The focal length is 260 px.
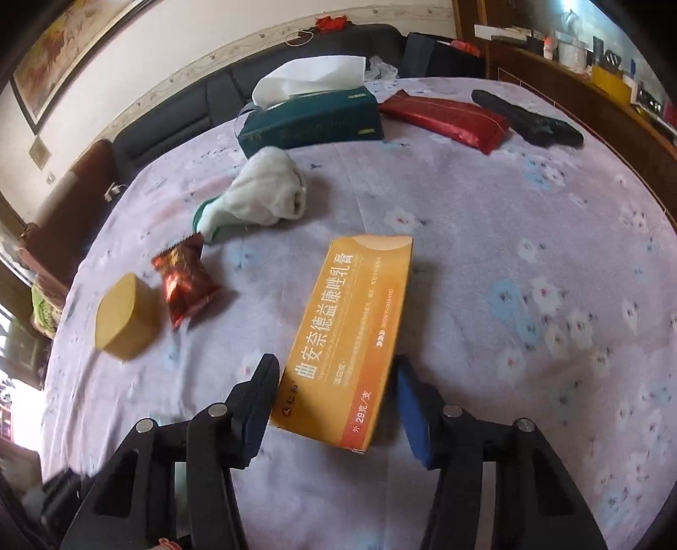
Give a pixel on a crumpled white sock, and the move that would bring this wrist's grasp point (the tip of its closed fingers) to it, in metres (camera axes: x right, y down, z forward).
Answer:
[267, 195], offset (-0.048, -0.105, 0.040)

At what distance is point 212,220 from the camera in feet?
0.600

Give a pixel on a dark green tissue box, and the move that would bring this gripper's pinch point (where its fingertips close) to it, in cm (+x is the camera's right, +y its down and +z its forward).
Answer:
(313,119), offset (-2.0, -20.7, 8.3)

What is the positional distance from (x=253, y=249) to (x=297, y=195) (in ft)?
0.175

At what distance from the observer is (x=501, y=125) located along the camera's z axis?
197mm

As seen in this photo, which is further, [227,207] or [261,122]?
[261,122]

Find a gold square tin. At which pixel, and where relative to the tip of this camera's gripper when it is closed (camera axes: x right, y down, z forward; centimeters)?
[125, 317], offset (-16.3, -1.8, 2.5)

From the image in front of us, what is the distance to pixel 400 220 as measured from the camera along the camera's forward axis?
175 millimetres

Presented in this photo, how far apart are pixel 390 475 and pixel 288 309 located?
0.111 m

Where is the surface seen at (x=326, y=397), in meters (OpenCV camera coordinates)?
(-0.003, 0.042, 0.099)

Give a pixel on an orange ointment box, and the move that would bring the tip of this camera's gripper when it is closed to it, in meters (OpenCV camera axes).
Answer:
(351, 339), offset (0.007, -0.017, -0.016)

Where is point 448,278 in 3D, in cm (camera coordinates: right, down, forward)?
(6.9, -0.9, 14.5)

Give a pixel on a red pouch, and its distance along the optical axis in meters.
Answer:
[449,119], 0.216 meters

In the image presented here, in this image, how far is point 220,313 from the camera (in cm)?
16.9

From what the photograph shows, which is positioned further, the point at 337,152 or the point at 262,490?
the point at 337,152

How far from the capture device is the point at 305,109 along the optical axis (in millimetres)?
211

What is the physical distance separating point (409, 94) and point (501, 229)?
0.961 feet

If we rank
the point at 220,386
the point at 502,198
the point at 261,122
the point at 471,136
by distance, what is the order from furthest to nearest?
1. the point at 261,122
2. the point at 471,136
3. the point at 502,198
4. the point at 220,386

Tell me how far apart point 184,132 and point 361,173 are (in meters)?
1.393

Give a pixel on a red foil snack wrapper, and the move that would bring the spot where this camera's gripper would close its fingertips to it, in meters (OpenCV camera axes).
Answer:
(186, 284), offset (-0.103, -0.043, 0.031)

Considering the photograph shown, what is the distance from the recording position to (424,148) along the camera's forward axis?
8.29 inches

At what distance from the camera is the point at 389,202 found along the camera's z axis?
0.186 meters

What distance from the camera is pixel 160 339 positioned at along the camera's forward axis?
17.2cm
